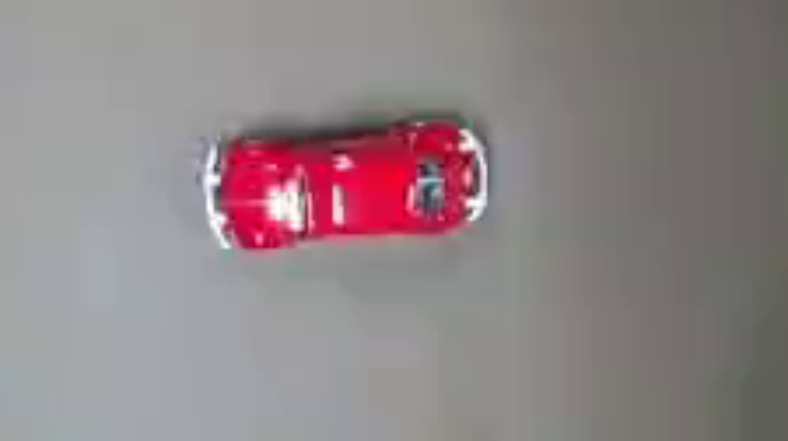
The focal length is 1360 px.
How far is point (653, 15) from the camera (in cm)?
57.2
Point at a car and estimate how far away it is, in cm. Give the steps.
Location: (344, 190)
Edge pixels: (208, 195), (487, 170)
Size in pixels = √((487 − 208)² + (195 − 170)²) = 280 px
Physical size ≈ 11.7 cm
Depth = focal length × physical size / size in pixels = 1360 × 11.7 / 280 = 56.8 cm
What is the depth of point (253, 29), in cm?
57.6
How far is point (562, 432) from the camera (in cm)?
60.4
